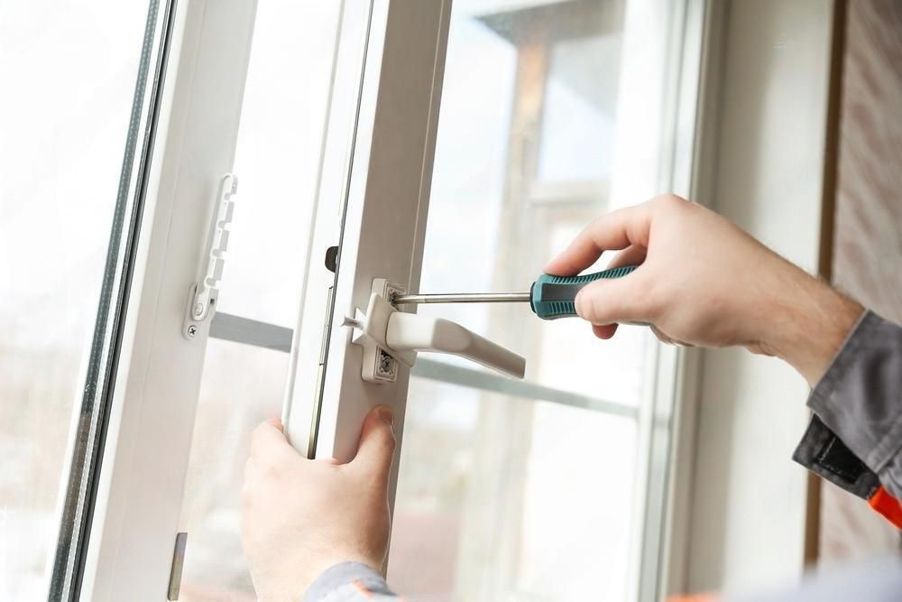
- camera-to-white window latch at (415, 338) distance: 0.751 m
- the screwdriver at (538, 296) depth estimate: 0.732 m
